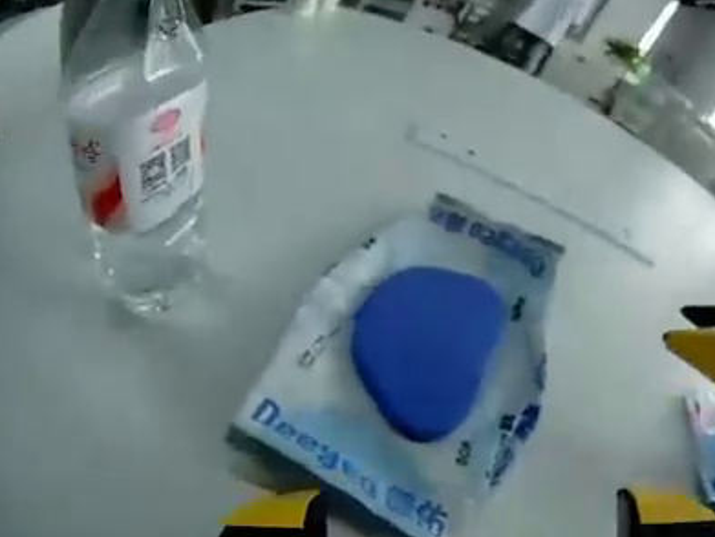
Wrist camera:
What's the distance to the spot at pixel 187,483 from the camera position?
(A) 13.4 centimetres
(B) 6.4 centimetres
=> (A) 13.4 centimetres
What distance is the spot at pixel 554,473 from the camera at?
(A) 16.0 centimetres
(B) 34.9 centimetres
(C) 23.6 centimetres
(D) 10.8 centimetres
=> (A) 16.0 centimetres
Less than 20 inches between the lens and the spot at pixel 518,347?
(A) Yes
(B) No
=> (A) Yes
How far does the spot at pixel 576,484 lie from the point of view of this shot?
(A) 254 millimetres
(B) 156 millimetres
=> (B) 156 millimetres
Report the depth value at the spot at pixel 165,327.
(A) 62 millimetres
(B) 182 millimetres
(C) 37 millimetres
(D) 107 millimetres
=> (B) 182 millimetres
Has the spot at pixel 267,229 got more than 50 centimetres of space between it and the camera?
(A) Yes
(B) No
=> (B) No
